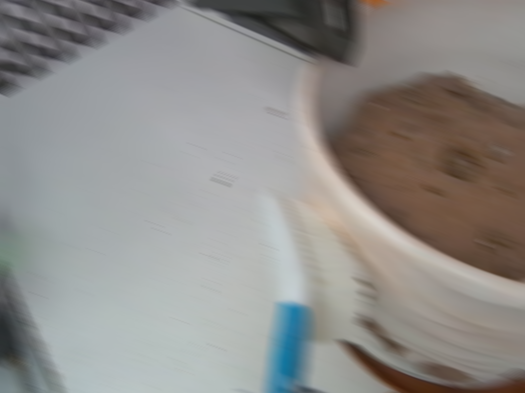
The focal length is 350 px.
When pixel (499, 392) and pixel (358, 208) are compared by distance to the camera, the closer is pixel (358, 208).
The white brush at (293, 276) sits 0.116 m from the camera.
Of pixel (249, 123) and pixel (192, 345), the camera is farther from pixel (249, 123).
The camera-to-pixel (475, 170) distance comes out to 0.203 m.
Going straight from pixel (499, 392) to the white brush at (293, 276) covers 0.220 m.
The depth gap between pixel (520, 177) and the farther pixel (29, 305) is 0.112 m.
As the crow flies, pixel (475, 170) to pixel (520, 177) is 0.021 m.
